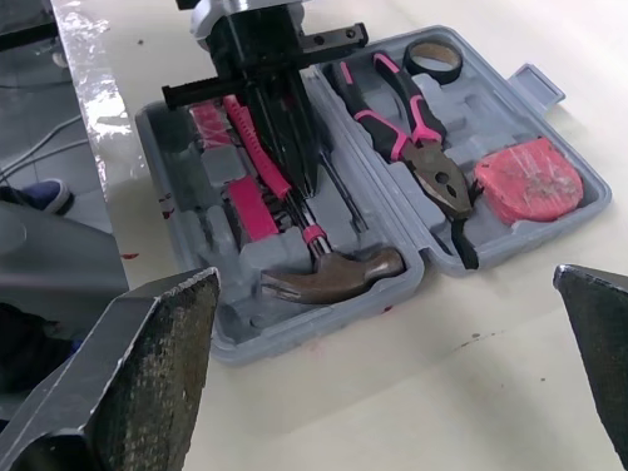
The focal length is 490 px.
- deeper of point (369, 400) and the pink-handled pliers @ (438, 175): The pink-handled pliers @ (438, 175)
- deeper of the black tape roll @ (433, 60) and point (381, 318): The black tape roll @ (433, 60)
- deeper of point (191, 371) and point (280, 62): Point (280, 62)
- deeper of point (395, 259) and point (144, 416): Point (395, 259)
